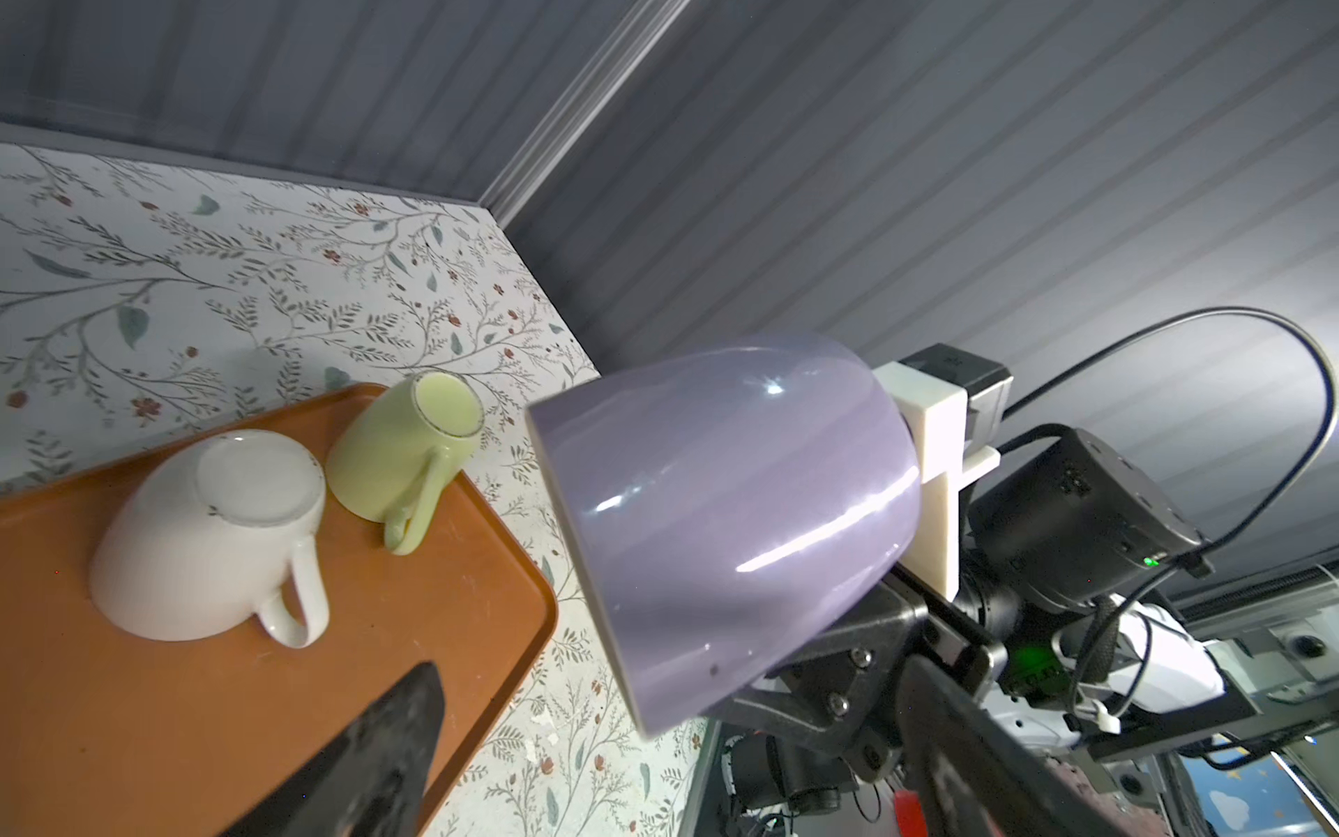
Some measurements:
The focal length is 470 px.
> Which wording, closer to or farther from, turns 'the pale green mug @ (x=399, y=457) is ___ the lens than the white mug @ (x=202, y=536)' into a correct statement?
farther from
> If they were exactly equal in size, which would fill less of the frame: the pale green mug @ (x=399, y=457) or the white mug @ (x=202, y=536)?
the pale green mug
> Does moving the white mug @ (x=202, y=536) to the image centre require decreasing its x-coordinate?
no
